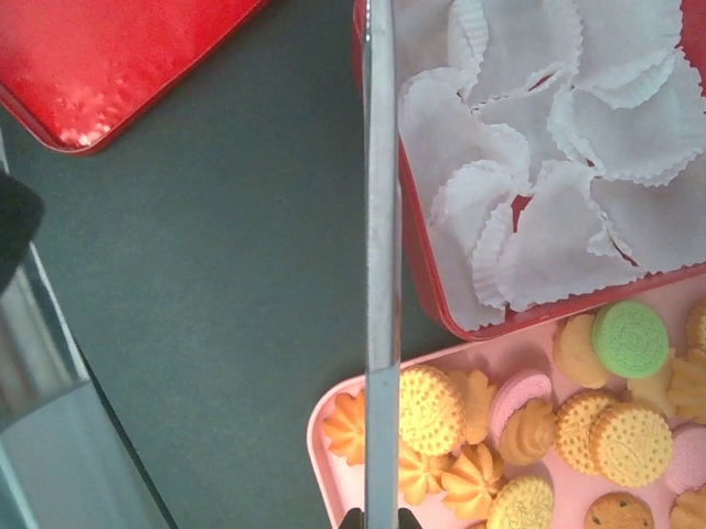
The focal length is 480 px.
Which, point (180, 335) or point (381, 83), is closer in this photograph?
point (381, 83)

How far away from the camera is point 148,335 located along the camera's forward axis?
277 mm

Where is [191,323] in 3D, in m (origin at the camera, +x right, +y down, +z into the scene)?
(-0.092, 0.034, 0.277)

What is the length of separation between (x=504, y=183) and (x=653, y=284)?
0.096 metres

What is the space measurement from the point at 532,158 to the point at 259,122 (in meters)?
0.156

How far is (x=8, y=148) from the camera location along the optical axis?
0.272 metres

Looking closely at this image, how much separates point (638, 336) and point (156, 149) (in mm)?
291

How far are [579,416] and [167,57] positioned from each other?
0.311 metres

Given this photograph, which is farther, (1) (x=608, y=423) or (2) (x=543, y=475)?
(2) (x=543, y=475)

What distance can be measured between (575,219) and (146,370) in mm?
259

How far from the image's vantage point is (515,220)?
264 millimetres

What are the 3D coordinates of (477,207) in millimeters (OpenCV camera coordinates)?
(69, -32, 264)

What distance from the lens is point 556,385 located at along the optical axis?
10.90 inches

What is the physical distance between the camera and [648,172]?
26.4 centimetres

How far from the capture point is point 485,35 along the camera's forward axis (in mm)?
257

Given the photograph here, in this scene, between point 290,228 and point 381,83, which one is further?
point 290,228

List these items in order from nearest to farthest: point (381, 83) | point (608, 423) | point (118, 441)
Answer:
1. point (381, 83)
2. point (608, 423)
3. point (118, 441)

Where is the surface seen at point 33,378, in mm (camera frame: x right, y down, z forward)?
(-180, 65, 275)

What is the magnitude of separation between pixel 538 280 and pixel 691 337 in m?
0.104

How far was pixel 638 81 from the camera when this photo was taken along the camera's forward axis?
0.866 ft

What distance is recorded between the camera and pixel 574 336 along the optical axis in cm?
26.3

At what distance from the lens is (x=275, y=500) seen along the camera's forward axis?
0.280 metres

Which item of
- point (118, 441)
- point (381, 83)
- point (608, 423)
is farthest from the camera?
point (118, 441)
